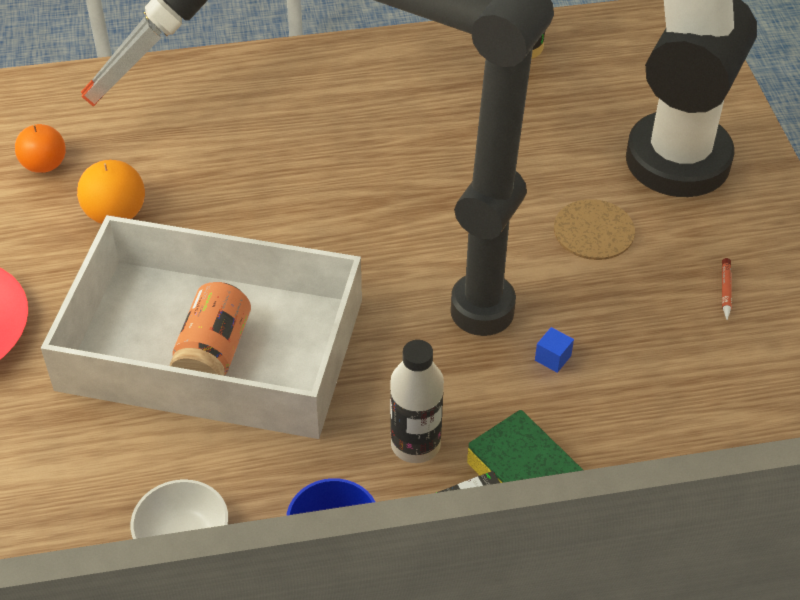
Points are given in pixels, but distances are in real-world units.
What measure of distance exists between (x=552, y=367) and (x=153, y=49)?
62.47 inches

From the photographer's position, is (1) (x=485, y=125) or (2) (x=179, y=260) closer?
(1) (x=485, y=125)

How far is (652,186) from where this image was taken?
5.600 feet

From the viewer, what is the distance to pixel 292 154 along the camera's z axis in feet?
5.760

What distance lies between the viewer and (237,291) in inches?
60.01

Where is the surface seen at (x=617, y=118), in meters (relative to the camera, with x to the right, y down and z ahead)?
(0.285, -0.238, 1.803)

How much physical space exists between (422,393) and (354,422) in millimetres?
145

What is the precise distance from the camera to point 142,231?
5.174 feet

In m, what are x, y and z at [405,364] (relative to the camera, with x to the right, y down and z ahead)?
(0.005, 0.063, 1.350)

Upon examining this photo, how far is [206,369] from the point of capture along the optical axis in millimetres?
1468

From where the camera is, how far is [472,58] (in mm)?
1882

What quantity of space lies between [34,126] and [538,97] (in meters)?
0.651

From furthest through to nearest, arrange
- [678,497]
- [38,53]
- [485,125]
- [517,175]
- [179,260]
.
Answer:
[38,53] → [179,260] → [517,175] → [485,125] → [678,497]

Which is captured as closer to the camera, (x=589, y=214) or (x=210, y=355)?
(x=210, y=355)

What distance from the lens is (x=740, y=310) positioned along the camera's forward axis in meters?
1.588

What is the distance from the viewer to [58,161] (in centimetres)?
171.3

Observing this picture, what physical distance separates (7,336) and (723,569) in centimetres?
88.6
